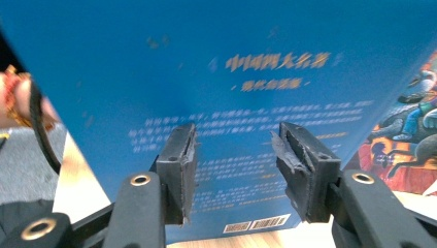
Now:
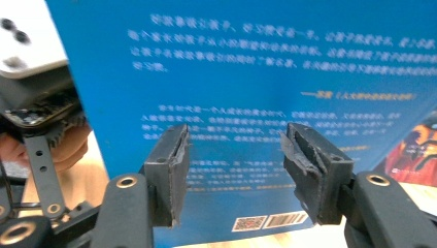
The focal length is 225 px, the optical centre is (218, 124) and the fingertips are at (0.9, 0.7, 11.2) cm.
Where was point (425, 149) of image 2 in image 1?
[392, 158]
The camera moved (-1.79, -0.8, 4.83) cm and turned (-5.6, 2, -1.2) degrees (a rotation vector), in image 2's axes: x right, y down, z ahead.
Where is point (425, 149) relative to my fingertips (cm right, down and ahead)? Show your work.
In image 1: (392, 158)
Lens distortion: small
Corrected for the turn = (392, 158) rotated by (5.6, -2, 1.2) degrees = (378, 139)
Shift in x = 378 - 425 = -47 px
Pixels from centre = 378 - 218 = 160 px
Depth = (focal length · move right - pixels from centre · move ahead) / shift = (225 · (-1.79) - 160 · 4.83) / (-47) = (-402.75 - 772.8) / (-47) = -1175.55 / (-47) = 25.0 cm
Right of the camera ≈ 23.2 cm
Down from the camera ≈ 2.8 cm
From the fingertips = (right, down, depth) - fingertips = (23.2, 2.8, 25.0) - (0.9, 0.7, 11.2) = (22.3, 2.1, 13.8) cm
Between the fingers? no
